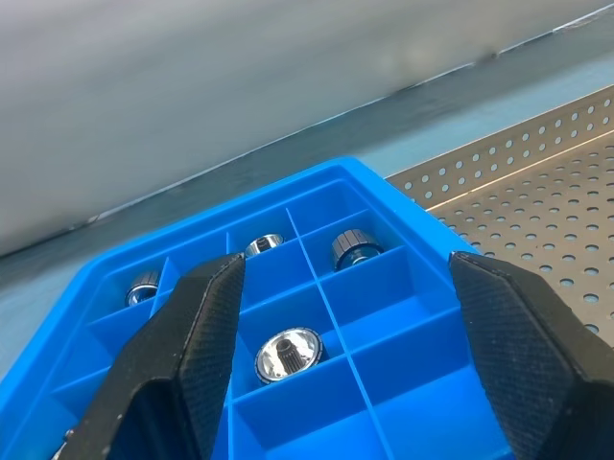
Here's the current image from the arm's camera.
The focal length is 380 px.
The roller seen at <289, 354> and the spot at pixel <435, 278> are seven centimetres apart.
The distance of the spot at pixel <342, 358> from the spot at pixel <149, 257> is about twenty centimetres.
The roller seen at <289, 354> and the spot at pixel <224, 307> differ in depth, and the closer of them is the spot at pixel <224, 307>.
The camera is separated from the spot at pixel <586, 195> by twenty-five centimetres.
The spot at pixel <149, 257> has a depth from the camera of twenty-nine centimetres.
